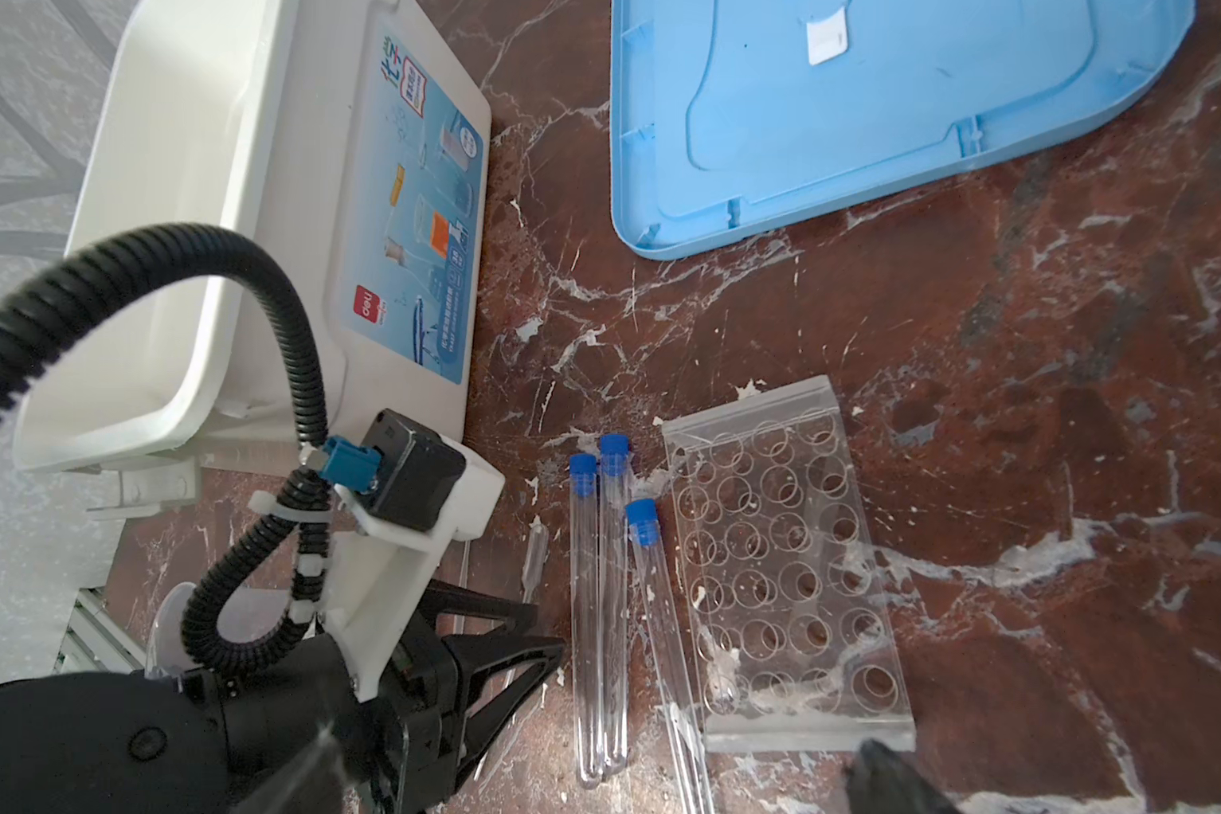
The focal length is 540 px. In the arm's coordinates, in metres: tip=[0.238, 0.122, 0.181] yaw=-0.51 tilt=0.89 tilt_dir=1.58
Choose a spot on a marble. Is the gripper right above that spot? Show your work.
Marble: pixel (1083, 327)
Spot straight below the gripper: (789, 674)
Gap right in the image ≈ 0.123 m
Gap up in the image ≈ 0.124 m
Image right, in the arm's axes = (cos(yaw), sin(yaw)) = (cos(-0.51), sin(-0.51)) = (0.873, -0.488)
Image up, in the arm's axes = (-sin(yaw), cos(yaw)) = (0.488, 0.873)
Move = gap right × image right + gap up × image up = 0.123 × (0.873, -0.488) + 0.124 × (0.488, 0.873) = (0.168, 0.048) m
Target = tip + move = (0.238, 0.122) + (0.168, 0.048) = (0.406, 0.170) m
Length of the move = √(0.168² + 0.048²) = 0.175 m
Lined up (within 0.02 m)? 0.175 ≥ 0.02, so no
